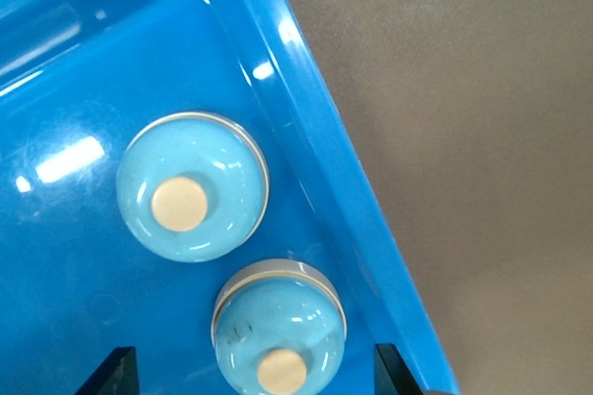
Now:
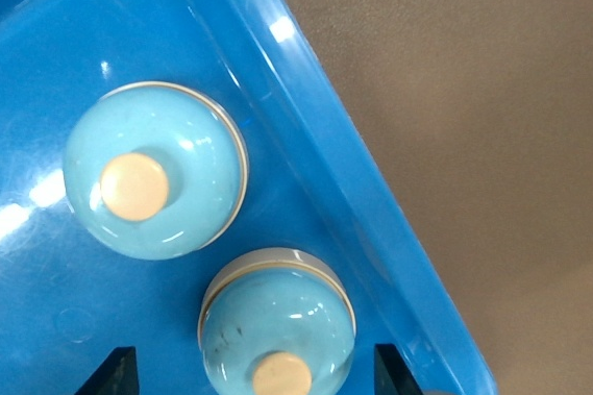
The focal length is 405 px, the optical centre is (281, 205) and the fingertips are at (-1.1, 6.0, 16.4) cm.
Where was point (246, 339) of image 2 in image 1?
[255, 335]
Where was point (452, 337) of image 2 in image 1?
[426, 344]
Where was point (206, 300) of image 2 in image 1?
[222, 298]
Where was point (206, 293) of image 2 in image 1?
[222, 291]
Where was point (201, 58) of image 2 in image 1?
[237, 92]
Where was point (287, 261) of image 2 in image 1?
[293, 272]
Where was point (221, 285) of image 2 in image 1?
[236, 287]
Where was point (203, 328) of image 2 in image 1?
[218, 322]
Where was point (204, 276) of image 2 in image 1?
[221, 276]
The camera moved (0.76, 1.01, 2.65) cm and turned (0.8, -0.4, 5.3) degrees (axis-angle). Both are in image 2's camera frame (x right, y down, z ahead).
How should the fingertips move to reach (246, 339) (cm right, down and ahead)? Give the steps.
Match in image 1: (255, 335)
Lens distortion: small
Corrected for the turn = (255, 335) rotated by (-0.8, 0.4, -5.3) degrees = (270, 343)
Shift in x = 270 − 246 = 24 px
Pixels from centre = 270 − 281 = -11 px
Depth = (focal length × move right − pixels from centre × move ahead) / shift = (405 × 0.76 − (-11) × 2.65) / 24 = (307.8 − (-29.15)) / 24 = 336.95 / 24 = 14.0 cm
Right of the camera = (x − centre x) × depth / focal length = (246 − 281) × 14.0 / 405 = -1.2 cm
Down from the camera = (y − centre y) × depth / focal length = (339 − 205) × 14.0 / 405 = 4.6 cm
From the fingertips = (right, down, depth) − fingertips = (-1.2, 4.6, 14.0) − (-1.1, 6.0, 16.4) = (-0.1, -1.4, -2.4) cm
If I closed now, would that point be between the fingertips? maybe
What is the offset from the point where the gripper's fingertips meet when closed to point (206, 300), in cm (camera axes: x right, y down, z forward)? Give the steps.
Match in image 1: (222, 298)
Lens distortion: small
Corrected for the turn = (222, 298) rotated by (-0.8, 0.4, -5.3) degrees = (234, 309)
Shift in x = 234 − 206 = 28 px
Pixels from centre = 234 − 281 = -47 px
Depth = (focal length × move right − pixels from centre × move ahead) / shift = (405 × 0.76 − (-47) × 2.65) / 28 = (307.8 − (-124.55)) / 28 = 432.35 / 28 = 15.4 cm
Right of the camera = (x − centre x) × depth / focal length = (206 − 281) × 15.4 / 405 = -2.9 cm
Down from the camera = (y − centre y) × depth / focal length = (300 − 205) × 15.4 / 405 = 3.6 cm
From the fingertips = (right, down, depth) − fingertips = (-2.9, 3.6, 15.4) − (-1.1, 6.0, 16.4) = (-1.8, -2.4, -1.0) cm
If I closed now, would that point be between the fingertips? no
